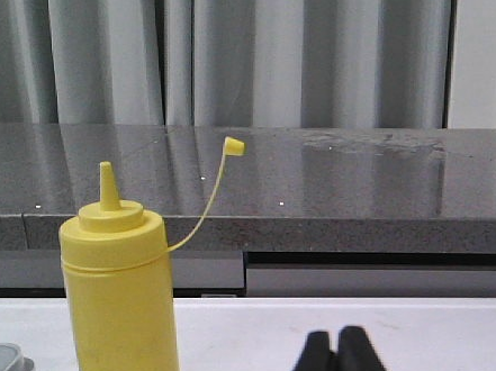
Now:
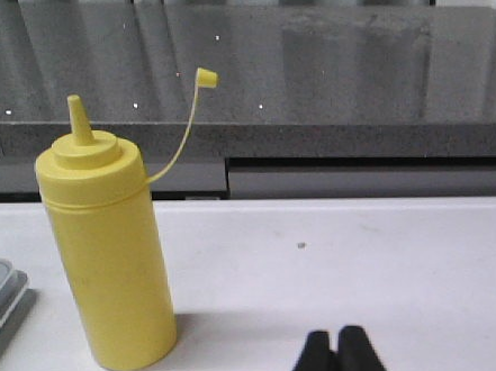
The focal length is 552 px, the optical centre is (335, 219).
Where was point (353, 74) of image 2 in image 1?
[371, 180]
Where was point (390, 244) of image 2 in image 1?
[411, 340]
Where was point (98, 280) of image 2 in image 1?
[107, 353]
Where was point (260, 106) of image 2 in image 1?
[281, 203]
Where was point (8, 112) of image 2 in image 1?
[38, 207]
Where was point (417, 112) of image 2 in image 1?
[435, 210]
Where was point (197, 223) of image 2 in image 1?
[211, 317]
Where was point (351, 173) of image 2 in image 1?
[369, 270]
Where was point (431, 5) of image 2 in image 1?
[443, 127]
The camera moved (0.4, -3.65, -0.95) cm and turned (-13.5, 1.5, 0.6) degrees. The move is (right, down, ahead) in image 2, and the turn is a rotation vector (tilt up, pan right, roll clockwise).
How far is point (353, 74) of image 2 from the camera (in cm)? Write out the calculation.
Match in image 1: (371, 180)
Lens distortion: small
Corrected for the turn = (371, 180) rotated by (13.5, -1.5, -0.6) degrees = (357, 44)
Parallax in y = 44 - 74 = -30 px
Pixels from centre = 44 - 219 = -175 px
Depth = (focal length * move down - pixels from centre * move ahead) / parallax = (552 * (-3.65) - (-175) * (-0.95)) / (-30) = (-2014.8 - 166.25) / (-30) = -2181.05 / (-30) = 72.7 cm
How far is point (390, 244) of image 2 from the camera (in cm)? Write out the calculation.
Match in image 1: (411, 340)
Lens distortion: small
Corrected for the turn = (411, 340) rotated by (13.5, -1.5, -0.6) degrees = (395, 207)
Parallax in y = 207 - 244 = -37 px
Pixels from centre = 207 - 219 = -12 px
Depth = (focal length * move down - pixels from centre * move ahead) / parallax = (552 * (-3.65) - (-12) * (-0.95)) / (-37) = (-2014.8 - 11.4) / (-37) = -2026.2 / (-37) = 54.8 cm
